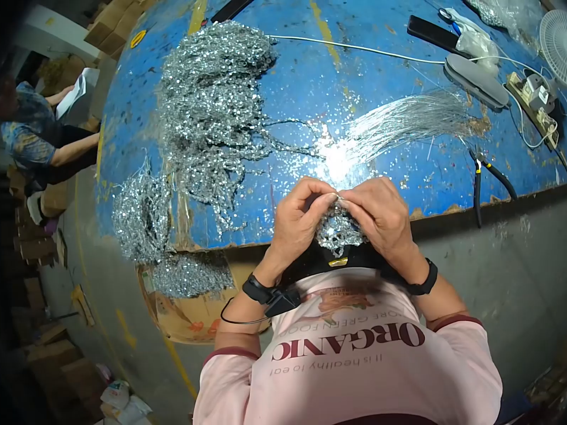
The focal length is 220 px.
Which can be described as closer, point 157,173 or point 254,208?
point 254,208

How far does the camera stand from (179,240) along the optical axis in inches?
17.10

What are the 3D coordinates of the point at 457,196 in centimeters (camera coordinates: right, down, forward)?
(30.0, -2.7, 28.8)

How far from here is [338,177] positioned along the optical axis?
1.144ft

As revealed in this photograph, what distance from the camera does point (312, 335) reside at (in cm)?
24.6

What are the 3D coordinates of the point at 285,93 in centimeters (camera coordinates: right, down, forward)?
(0.0, -22.7, 37.2)

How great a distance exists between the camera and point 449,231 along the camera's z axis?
2.843 ft

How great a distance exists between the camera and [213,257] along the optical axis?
101.9cm

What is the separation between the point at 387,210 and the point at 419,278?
0.431ft

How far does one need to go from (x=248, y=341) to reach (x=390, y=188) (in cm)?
34.2

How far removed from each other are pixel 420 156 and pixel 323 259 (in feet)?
1.20

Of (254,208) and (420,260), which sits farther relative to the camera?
(254,208)

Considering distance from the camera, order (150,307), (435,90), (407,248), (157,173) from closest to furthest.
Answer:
(407,248) < (435,90) < (157,173) < (150,307)

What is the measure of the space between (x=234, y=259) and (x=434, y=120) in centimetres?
83.0

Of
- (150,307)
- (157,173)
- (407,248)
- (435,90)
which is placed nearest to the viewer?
(407,248)

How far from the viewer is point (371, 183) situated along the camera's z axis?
25.6 cm

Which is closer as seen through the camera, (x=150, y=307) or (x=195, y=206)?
(x=195, y=206)

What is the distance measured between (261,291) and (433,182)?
333 mm

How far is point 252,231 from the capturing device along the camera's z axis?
38.6 centimetres

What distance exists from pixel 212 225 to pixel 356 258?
0.34 meters

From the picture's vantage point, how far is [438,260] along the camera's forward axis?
90.3 cm

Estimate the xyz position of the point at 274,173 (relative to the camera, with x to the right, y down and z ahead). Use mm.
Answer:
(-16, -67, 378)

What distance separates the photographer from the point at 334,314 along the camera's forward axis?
28.0 cm
